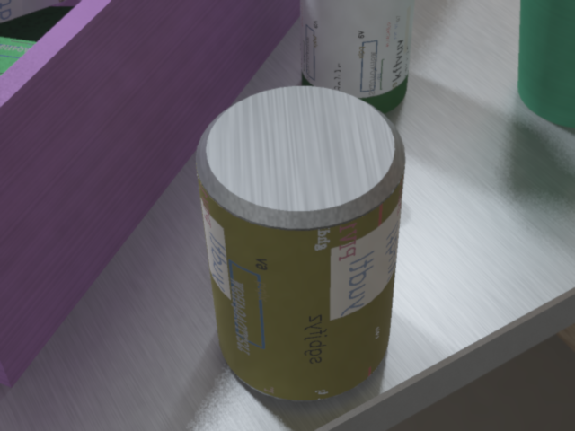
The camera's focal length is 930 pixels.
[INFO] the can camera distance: 30.6 cm.
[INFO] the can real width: 7.0 cm.
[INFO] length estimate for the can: 12.6 cm.
